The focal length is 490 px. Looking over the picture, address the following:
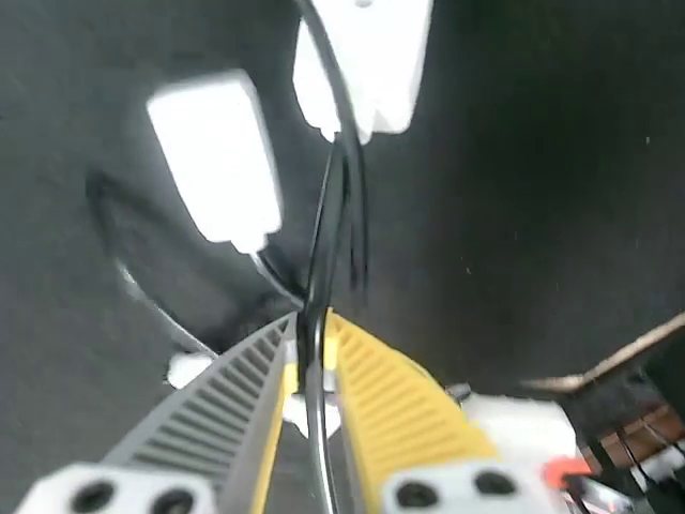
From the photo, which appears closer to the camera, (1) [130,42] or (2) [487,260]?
(1) [130,42]

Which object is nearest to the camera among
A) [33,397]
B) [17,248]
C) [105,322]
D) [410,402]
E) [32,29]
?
[410,402]

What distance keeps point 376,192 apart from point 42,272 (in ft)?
0.439

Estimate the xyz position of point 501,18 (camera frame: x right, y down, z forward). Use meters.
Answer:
(0.053, -0.072, 0.152)

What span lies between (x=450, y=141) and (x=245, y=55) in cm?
7.6

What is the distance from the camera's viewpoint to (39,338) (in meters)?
0.210

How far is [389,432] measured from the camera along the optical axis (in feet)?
0.300

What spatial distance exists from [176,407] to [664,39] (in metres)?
0.183

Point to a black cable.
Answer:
(330,205)

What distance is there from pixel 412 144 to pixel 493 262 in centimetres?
6.6

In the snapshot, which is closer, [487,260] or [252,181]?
[252,181]

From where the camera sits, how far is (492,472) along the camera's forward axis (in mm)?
75

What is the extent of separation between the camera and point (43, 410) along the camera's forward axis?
23.5 centimetres

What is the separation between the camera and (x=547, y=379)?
246 mm

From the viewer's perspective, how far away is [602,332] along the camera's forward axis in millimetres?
231

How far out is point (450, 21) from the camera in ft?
0.499

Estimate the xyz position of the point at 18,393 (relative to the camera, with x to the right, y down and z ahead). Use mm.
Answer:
(-145, 66, 227)

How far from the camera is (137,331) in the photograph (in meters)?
0.211
